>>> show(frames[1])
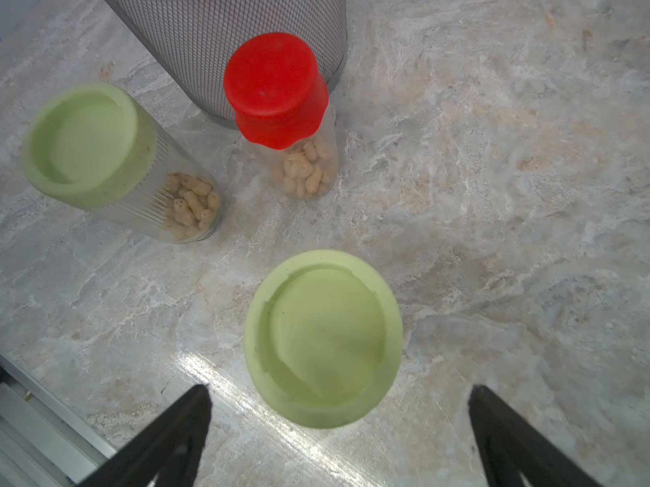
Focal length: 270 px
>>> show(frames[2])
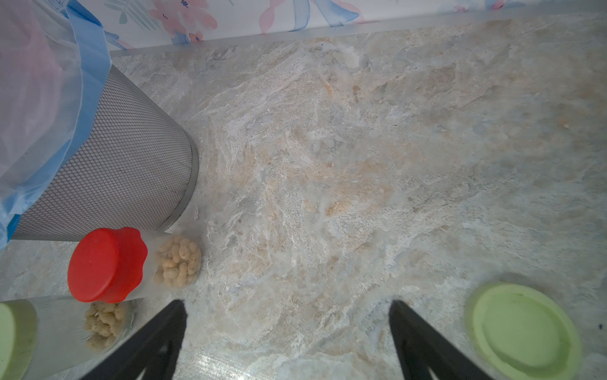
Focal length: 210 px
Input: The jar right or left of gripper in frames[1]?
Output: left
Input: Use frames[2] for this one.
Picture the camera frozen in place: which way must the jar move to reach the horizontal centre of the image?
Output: right
